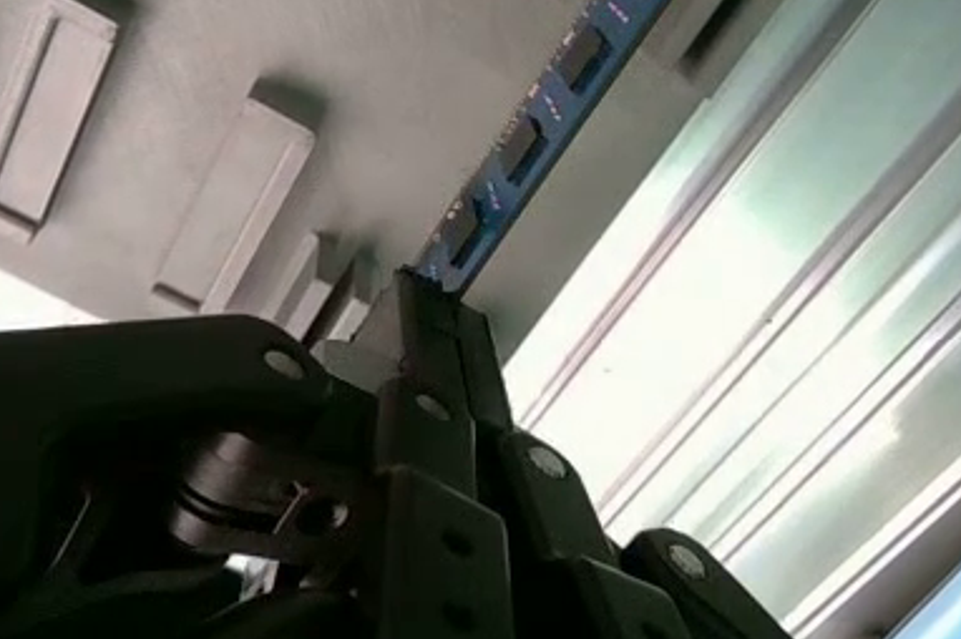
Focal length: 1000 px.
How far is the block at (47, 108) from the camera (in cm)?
21.2
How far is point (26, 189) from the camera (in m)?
0.229
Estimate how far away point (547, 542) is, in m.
0.109
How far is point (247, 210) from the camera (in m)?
0.230
